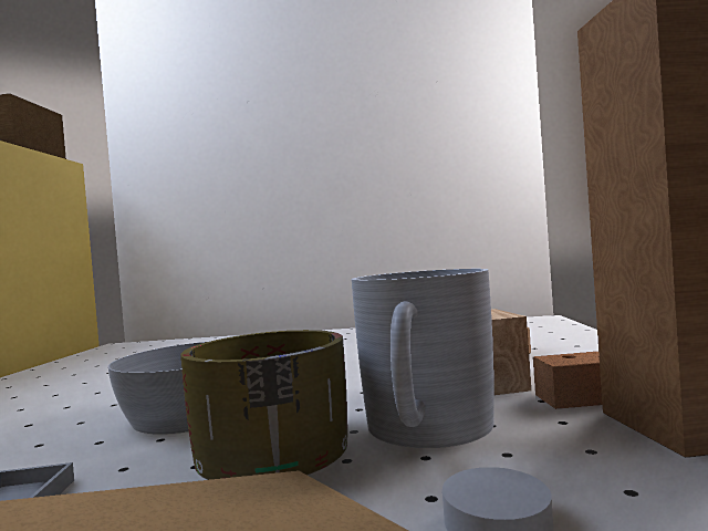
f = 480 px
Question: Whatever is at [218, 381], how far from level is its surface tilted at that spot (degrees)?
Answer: 90 degrees

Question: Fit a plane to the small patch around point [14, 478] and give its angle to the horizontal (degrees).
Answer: 89 degrees

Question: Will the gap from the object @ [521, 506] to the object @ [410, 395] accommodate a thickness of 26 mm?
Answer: yes

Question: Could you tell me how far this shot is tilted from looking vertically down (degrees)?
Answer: 89 degrees

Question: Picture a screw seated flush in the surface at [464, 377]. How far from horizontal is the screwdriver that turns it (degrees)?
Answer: 3 degrees

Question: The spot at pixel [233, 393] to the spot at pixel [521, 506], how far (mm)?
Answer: 139 mm

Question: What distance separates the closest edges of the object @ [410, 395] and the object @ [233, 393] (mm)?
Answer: 10 mm

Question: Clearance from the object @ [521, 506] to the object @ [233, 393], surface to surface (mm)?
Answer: 75 mm

